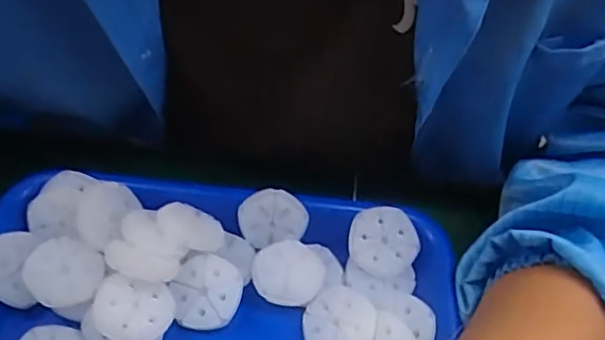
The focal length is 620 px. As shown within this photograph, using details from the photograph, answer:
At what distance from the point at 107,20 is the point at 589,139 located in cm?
24.7

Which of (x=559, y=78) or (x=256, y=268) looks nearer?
(x=559, y=78)

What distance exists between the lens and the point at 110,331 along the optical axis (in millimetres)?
299

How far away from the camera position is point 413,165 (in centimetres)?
37.6

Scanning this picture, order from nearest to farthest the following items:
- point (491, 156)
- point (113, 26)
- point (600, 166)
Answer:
point (113, 26), point (600, 166), point (491, 156)

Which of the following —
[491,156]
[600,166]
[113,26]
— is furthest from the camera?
[491,156]

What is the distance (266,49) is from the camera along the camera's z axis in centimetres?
33.0

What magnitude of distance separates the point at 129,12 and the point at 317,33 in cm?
9.3

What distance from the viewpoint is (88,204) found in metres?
0.33

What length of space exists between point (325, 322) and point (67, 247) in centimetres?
14.1

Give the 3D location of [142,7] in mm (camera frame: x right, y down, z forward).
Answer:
(-74, -75, 287)

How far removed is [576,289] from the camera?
0.28 m

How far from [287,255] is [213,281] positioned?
0.04m

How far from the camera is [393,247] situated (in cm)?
34.1

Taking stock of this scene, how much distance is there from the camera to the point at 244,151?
1.332 feet

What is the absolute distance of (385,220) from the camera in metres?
0.34

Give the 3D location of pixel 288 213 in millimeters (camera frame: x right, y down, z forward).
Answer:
(-8, 24, 345)

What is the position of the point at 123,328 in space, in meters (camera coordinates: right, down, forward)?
(-0.087, 0.077, 0.301)

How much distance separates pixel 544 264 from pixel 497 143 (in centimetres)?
7.8

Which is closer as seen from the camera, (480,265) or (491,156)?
(480,265)

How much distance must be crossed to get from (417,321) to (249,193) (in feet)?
0.37

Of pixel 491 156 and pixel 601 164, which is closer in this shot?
pixel 601 164

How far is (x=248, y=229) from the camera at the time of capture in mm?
349
